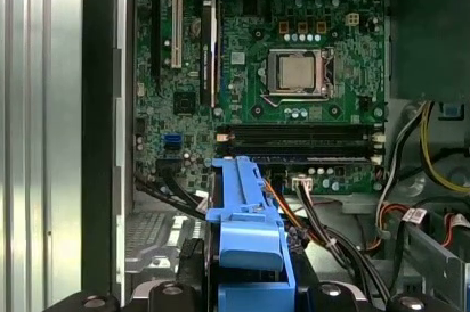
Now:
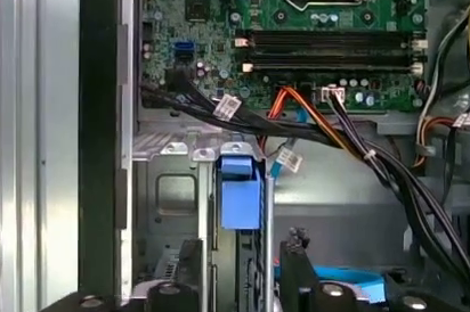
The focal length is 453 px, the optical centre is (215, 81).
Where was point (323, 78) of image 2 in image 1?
[294, 165]
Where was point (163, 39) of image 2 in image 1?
[154, 131]
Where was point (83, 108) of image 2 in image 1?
[85, 237]
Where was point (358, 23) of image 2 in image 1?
[326, 116]
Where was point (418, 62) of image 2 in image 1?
[376, 156]
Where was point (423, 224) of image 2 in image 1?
out of view
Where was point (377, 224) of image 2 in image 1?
hidden
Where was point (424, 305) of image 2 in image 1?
on the gripper
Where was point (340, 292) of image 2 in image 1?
on the gripper
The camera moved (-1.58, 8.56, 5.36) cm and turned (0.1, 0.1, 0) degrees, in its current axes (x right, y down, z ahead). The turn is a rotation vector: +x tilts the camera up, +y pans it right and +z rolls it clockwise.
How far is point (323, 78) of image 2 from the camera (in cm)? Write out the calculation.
Same point in image 1: (294, 165)
Lens distortion: small
Without the rotation = (294, 165) rotated by (-0.1, -0.1, 0) degrees = (293, 166)
Shift in y = 166 − 78 = 88 px
Pixels from centre = 166 − 81 = 85 px
Depth = (focal length × move down − pixels from centre × move ahead) / shift = (453 × 8.56 − 85 × 5.36) / 88 = (3877.68 − 455.6) / 88 = 3422.08 / 88 = 38.9 cm
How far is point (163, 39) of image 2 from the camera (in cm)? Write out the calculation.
Same point in image 1: (154, 131)
Lens distortion: small
Without the rotation = (154, 131) rotated by (-0.1, -0.1, 0) degrees = (153, 132)
Shift in y = 132 − 39 = 93 px
Pixels from centre = 132 − 81 = 51 px
Depth = (focal length × move down − pixels from centre × move ahead) / shift = (453 × 8.56 − 51 × 5.36) / 93 = (3877.68 − 273.36) / 93 = 3604.32 / 93 = 38.8 cm
